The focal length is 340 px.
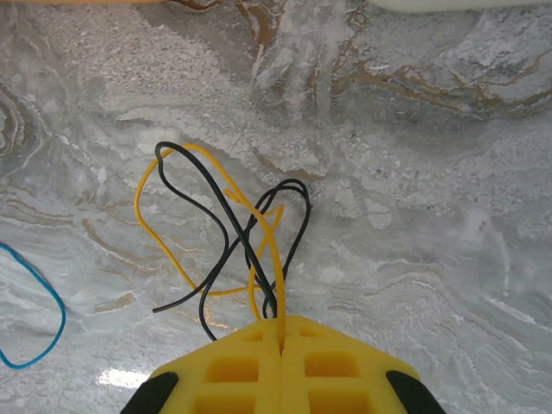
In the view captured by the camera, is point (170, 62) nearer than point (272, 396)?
No

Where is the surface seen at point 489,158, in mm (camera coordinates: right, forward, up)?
(105, 164, 24)

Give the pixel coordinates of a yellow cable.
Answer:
(138,211)

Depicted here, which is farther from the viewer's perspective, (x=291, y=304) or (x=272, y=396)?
(x=291, y=304)

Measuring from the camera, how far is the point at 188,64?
185 millimetres

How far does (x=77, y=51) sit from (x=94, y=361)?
176mm

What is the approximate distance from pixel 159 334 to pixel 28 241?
0.308 ft

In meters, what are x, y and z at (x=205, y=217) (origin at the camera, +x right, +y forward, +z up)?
(-0.038, 0.179, -0.006)

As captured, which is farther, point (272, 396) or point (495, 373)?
point (495, 373)

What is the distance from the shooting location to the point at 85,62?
7.54 inches

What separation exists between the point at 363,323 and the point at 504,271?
7.2 centimetres

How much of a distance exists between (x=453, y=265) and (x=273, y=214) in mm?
92

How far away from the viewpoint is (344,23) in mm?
176

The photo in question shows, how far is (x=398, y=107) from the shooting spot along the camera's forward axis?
17.1 centimetres

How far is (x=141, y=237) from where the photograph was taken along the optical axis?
0.601 feet

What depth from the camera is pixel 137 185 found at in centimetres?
18.5

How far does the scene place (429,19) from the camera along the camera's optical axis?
17.1 cm

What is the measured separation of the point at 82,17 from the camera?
0.19m
